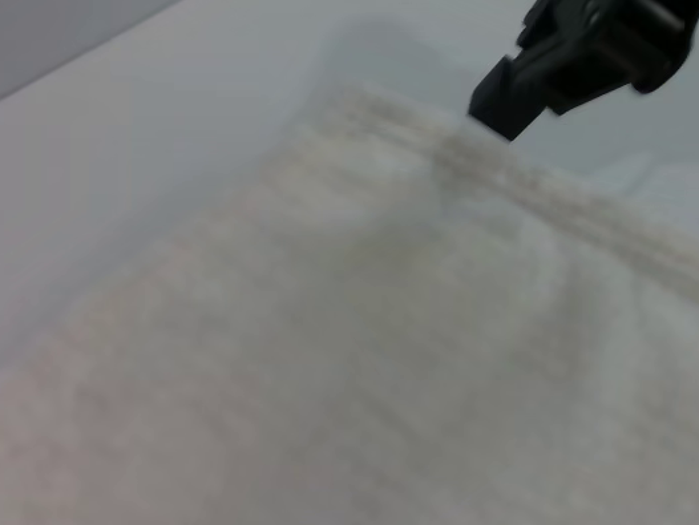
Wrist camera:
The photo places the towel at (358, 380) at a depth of 0.26 metres.
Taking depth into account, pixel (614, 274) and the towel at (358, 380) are 0.10 metres apart.
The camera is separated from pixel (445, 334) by 0.28 metres.
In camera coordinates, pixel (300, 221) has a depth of 0.31 metres.
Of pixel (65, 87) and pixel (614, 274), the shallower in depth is pixel (614, 274).
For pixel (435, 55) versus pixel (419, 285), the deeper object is pixel (435, 55).
